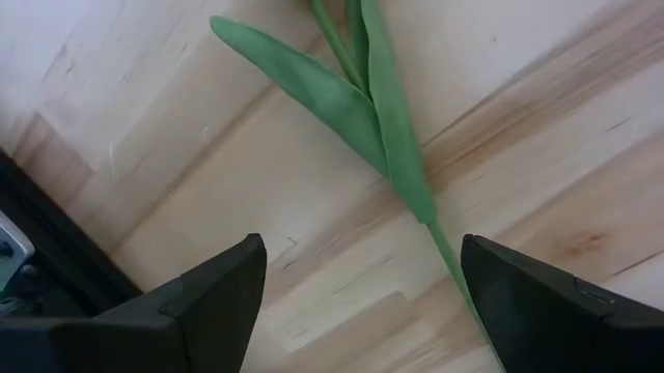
- the surface at x=129, y=91 camera range: 14 cm
- the surface at x=553, y=104 range from camera: 11 cm
- depth at the surface at x=526, y=178: 12 cm
- farther from lens, the surface at x=544, y=280 or the surface at x=230, y=151: the surface at x=230, y=151
